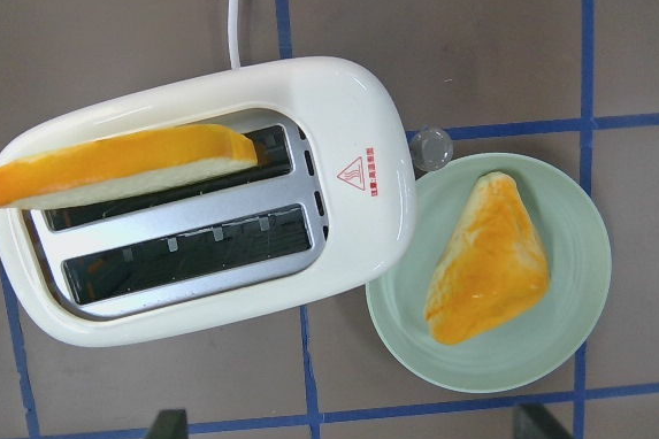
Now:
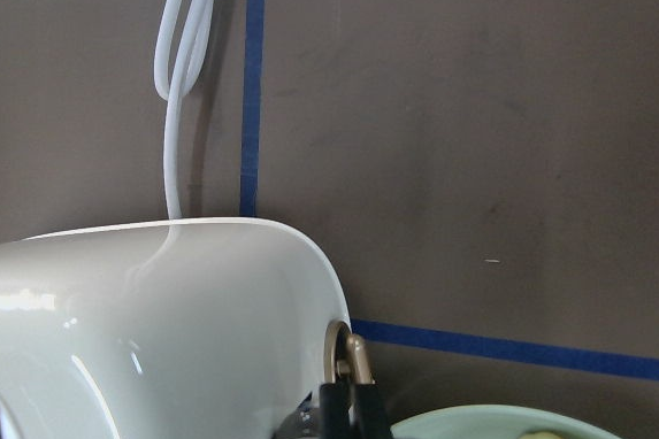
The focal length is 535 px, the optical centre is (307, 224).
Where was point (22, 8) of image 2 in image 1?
out of view
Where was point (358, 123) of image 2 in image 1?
[357, 3]
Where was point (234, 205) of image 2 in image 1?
hidden
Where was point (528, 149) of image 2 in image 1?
[461, 10]
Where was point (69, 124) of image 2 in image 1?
[129, 26]
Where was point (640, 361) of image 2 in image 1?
[530, 124]
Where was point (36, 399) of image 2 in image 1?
[321, 112]
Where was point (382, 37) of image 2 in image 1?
out of view
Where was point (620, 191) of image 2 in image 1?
[511, 28]
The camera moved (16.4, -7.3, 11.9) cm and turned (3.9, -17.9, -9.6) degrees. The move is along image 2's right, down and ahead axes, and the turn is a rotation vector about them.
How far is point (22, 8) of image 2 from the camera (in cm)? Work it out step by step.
Same point in image 1: out of view, so can't triangulate
Depth ≈ 32.2 cm
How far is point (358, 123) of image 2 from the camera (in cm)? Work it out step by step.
Same point in image 1: (357, 3)
Lens distortion: small
Without the rotation = (357, 3) rotated by (-3.9, 17.9, 9.6) degrees = (569, 53)
Parallax in x = 569 - 358 = 211 px
Pixels from centre = 569 - 307 = 262 px
Depth = (focal length · move right - pixels from centre · move ahead) / parallax = (535 · 16.4 - 262 · 11.9) / 211 = (8774 - 3117.8) / 211 = 5656.2 / 211 = 26.8 cm
